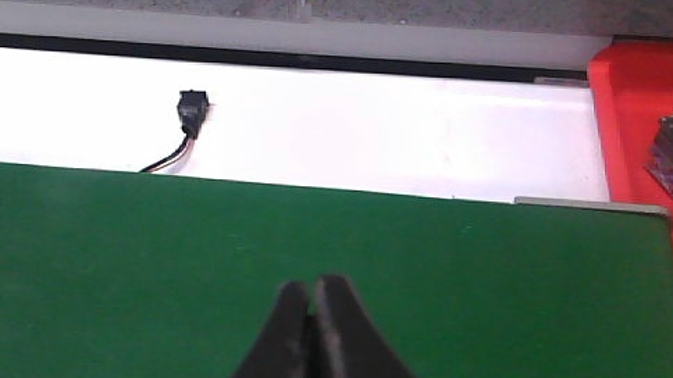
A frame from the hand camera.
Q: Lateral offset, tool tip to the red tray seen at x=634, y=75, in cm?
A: right 22.7 cm
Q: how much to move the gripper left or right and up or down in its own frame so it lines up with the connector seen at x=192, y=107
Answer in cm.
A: left 9.1 cm, down 7.9 cm
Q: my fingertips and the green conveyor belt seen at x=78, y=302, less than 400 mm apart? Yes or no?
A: yes
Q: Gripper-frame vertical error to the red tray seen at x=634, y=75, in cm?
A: down 5.4 cm
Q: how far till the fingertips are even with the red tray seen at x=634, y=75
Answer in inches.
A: about 15.0 in
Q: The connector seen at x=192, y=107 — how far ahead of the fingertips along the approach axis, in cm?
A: about 38.5 cm
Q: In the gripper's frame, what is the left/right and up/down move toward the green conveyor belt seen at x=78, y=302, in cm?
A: left 11.7 cm, down 12.0 cm
